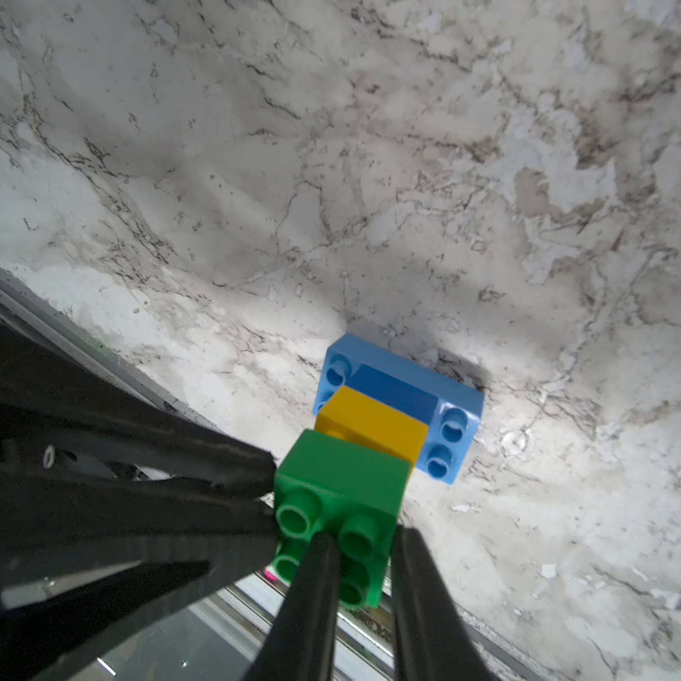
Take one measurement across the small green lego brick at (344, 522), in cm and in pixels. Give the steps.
Real size ≈ 2.8 cm
Edges: (274, 506), (393, 534)
Size in pixels = √((393 - 274)² + (534 - 506)²) = 122 px
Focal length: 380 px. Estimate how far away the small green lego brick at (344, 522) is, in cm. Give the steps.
Distance = focal length · real size / size in pixels = 380 · 2.8 / 122 = 8.7 cm
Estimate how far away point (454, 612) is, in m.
0.067
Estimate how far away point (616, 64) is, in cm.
11.2
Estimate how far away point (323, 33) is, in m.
0.139
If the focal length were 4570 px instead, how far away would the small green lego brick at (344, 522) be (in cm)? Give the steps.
Distance = focal length · real size / size in pixels = 4570 · 2.8 / 122 = 104.9 cm
